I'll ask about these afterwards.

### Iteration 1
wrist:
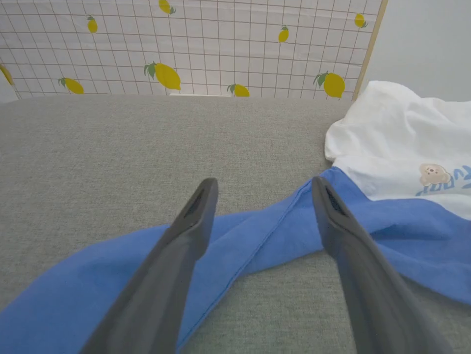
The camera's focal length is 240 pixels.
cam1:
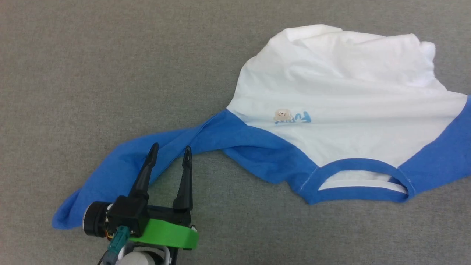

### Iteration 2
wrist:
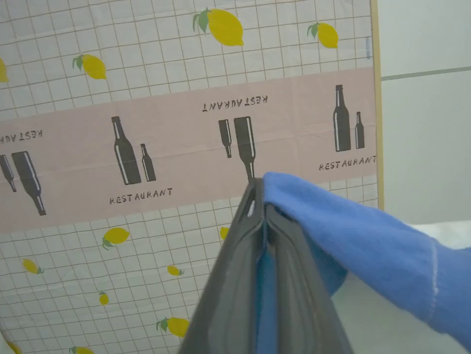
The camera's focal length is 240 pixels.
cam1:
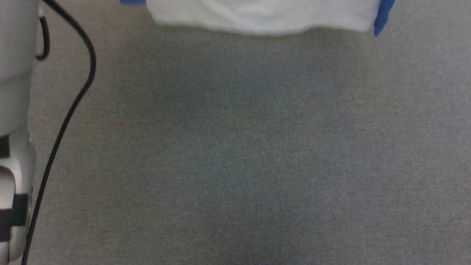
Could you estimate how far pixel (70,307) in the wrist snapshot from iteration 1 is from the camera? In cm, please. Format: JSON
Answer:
{"answer_cm": 11.7}
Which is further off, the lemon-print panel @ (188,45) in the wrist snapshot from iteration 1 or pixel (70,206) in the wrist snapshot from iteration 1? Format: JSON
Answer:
{"answer": "lemon-print panel @ (188,45) in the wrist snapshot from iteration 1"}
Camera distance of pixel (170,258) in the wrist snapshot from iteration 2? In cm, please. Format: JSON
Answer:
{"answer_cm": 72.6}
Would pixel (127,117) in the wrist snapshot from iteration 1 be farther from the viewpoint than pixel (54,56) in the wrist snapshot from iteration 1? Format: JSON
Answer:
{"answer": false}
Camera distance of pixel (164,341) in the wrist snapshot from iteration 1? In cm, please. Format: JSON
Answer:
{"answer_cm": 6.2}
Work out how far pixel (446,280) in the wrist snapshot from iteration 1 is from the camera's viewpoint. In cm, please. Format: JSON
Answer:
{"answer_cm": 13.4}
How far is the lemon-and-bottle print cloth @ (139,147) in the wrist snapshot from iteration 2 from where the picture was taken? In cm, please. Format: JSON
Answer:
{"answer_cm": 63.7}
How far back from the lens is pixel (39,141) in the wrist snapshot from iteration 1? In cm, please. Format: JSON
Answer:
{"answer_cm": 26.8}
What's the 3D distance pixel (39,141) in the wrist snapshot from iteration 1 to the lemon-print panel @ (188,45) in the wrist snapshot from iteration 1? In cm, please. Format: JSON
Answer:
{"answer_cm": 62.1}
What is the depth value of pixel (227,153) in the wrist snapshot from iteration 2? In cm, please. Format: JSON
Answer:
{"answer_cm": 64.6}
